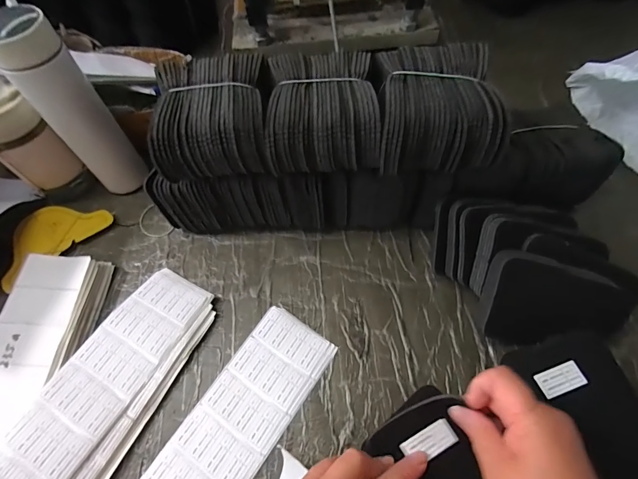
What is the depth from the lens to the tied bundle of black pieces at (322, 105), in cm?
37.0
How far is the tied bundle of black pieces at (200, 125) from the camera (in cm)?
37.5
